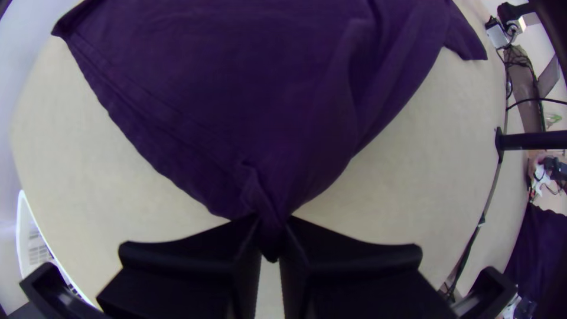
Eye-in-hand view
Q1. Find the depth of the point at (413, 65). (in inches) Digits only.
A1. 6.2

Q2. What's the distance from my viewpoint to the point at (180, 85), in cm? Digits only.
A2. 15.4

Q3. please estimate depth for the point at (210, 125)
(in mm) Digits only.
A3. 155

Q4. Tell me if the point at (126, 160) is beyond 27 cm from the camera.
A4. no

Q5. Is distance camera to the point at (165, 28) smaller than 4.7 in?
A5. no

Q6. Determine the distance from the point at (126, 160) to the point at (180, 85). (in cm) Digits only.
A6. 8.4

